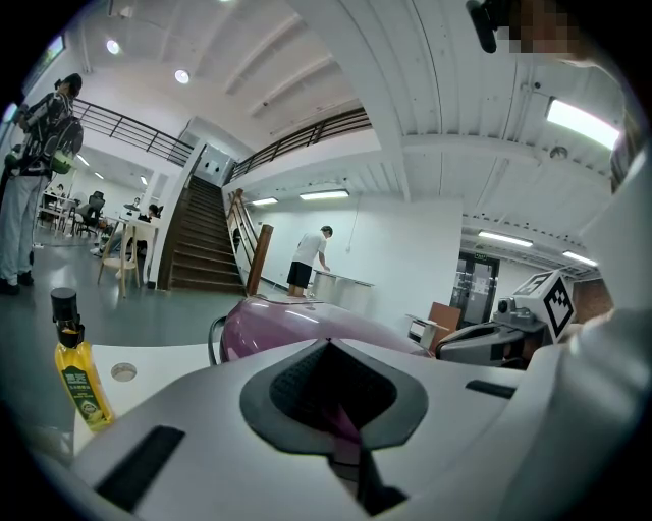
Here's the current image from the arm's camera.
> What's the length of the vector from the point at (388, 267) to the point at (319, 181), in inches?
88.0 inches.
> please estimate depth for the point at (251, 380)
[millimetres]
66 millimetres.
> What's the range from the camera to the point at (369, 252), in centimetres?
280.2 centimetres.
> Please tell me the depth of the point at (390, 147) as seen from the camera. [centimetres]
143.5 centimetres.
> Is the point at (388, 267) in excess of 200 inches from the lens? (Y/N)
N.
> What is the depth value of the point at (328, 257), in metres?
3.269 metres.
